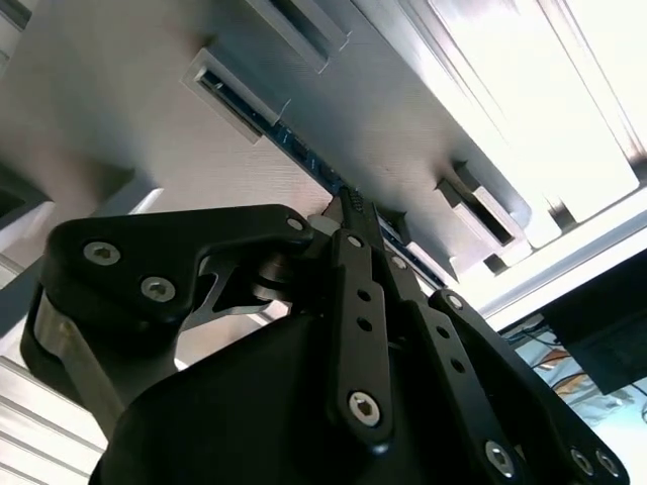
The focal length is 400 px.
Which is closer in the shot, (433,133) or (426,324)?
(426,324)

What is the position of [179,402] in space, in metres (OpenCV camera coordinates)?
(-0.022, 0.025, 0.060)

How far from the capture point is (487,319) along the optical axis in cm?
23.2

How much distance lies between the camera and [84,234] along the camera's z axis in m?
0.079

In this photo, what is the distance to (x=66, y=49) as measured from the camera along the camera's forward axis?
16.0 cm

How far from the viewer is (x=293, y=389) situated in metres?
0.072

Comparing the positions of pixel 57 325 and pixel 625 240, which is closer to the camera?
pixel 57 325

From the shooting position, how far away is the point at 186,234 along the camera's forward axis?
0.093m

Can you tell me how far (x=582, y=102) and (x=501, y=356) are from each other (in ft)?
0.419

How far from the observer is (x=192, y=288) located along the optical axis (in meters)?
0.080

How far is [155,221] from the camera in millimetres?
92

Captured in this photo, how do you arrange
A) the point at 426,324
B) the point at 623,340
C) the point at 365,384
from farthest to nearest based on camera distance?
the point at 623,340, the point at 426,324, the point at 365,384

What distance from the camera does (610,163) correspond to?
0.183 meters

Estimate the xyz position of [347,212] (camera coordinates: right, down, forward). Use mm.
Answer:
(9, -10, 147)

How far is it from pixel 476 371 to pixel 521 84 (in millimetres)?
124

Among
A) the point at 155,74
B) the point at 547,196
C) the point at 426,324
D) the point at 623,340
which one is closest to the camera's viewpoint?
the point at 426,324

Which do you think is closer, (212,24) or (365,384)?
(365,384)

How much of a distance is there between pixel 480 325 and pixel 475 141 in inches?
3.71

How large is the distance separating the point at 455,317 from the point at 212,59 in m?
0.116

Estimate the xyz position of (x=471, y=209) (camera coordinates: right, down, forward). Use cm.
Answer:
(6.4, -1.3, 17.2)

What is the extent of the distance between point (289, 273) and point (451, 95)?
10.8 cm

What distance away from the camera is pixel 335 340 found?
7.8cm

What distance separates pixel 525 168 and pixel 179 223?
158 mm
